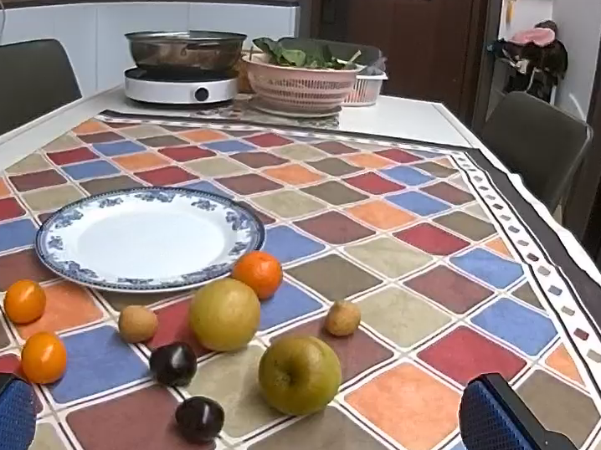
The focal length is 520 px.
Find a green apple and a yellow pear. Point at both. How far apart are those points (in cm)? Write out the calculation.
Green apple: pixel (300, 374), depth ≈ 28.2 cm
Yellow pear: pixel (224, 313), depth ≈ 33.2 cm
Offset in the image plane ≈ 5.2 cm
Depth offset = 33.2 − 28.2 = 5.0 cm
Straight-line distance = √(offset in the image plane² + depth offset²) = √(5.2² + 5.0²) = 7.2 cm
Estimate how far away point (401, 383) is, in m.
0.327
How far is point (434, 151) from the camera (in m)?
0.867
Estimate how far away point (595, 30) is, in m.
1.642
